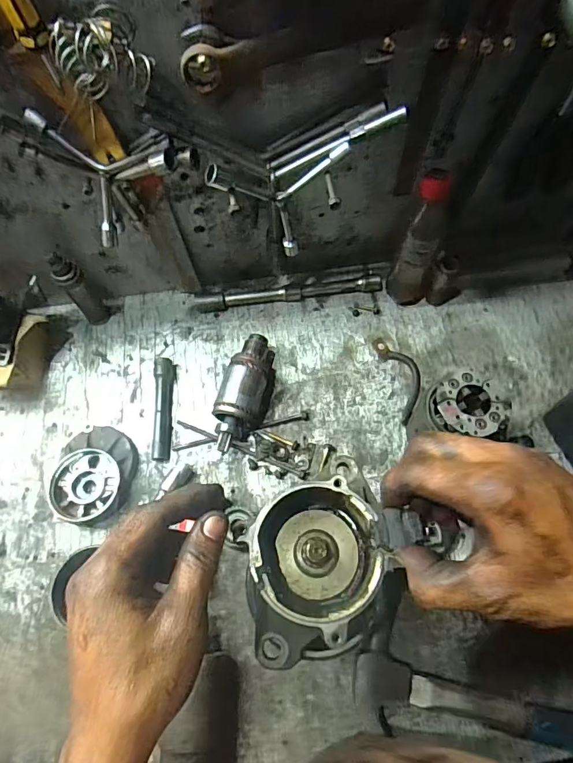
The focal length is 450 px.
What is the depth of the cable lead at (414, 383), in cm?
52.2
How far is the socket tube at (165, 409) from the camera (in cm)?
55.8
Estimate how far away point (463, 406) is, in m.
0.432
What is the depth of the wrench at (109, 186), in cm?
39.0
